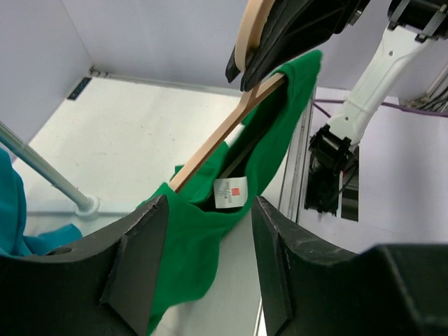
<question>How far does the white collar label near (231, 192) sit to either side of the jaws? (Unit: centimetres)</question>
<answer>Probably 1.8 centimetres right.</answer>
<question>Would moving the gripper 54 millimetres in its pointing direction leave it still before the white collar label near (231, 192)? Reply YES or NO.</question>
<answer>YES</answer>
